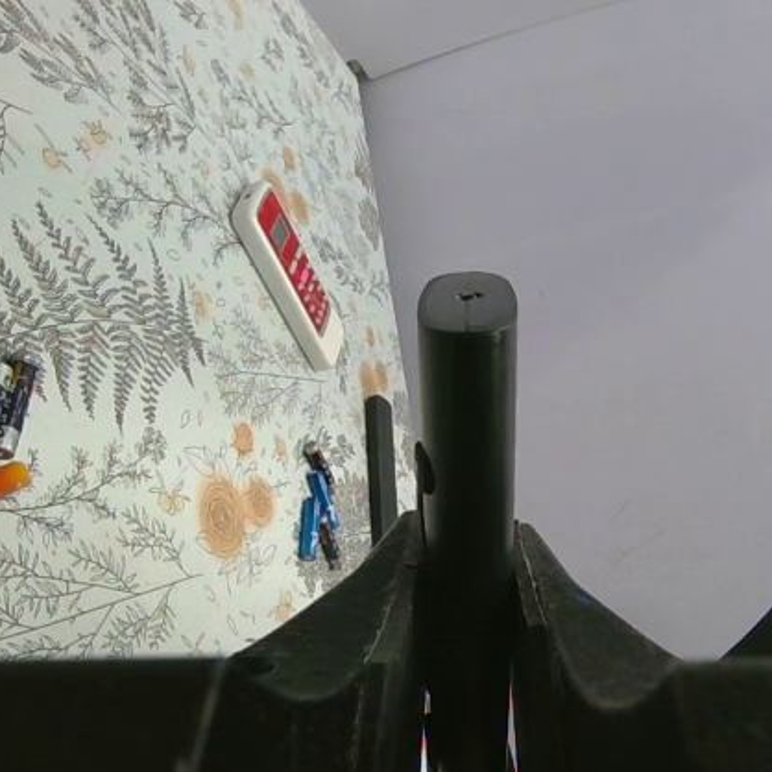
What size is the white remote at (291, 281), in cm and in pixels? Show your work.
Actual size ~ 13.6 cm
Opposite edges: (243, 191), (336, 363)
Apparent size = sqrt((336 - 243)**2 + (363 - 191)**2) = 196 px
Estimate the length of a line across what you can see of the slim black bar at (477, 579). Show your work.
Actual size ~ 1.3 cm
Opposite edges: (423, 580), (512, 579)
Apparent size = sqrt((512 - 423)**2 + (580 - 579)**2) = 89 px
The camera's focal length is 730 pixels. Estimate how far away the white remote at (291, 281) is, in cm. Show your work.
Depth = focal length * actual size / apparent size = 730 * 13.6 / 196 = 50.7 cm
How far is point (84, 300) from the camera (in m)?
0.316
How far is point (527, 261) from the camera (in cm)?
79.0
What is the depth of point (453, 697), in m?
0.113
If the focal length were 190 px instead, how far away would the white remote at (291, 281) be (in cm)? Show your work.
Depth = focal length * actual size / apparent size = 190 * 13.6 / 196 = 13.2 cm
